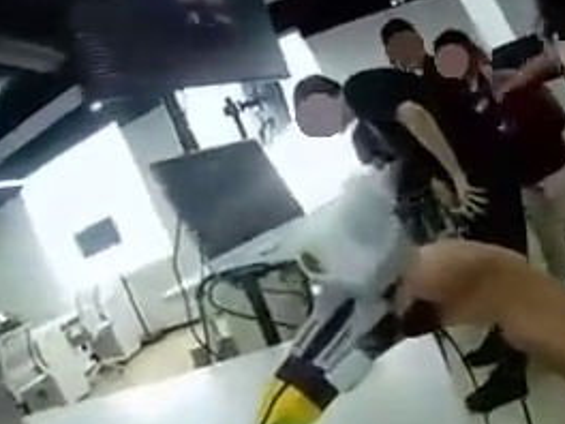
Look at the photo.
Let me check the distance from the spot at (298, 61) to the spot at (80, 382).
A: 7.7 metres
B: 1.9 metres
C: 15.3 metres
D: 3.9 metres
D
Could you estimate how far the spot at (364, 24) is from the camera?
A: 9.3 metres
B: 4.6 metres
B
Distance of the spot at (364, 24) relative to the spot at (138, 407)?
A: 10.0 metres
B: 2.2 metres
C: 1.1 metres
D: 4.7 metres
D
Compute the norm of the vector from the spot at (281, 118) to the spot at (108, 230).
A: 3.5 metres
B: 5.4 metres
C: 2.3 metres
D: 8.2 metres
A
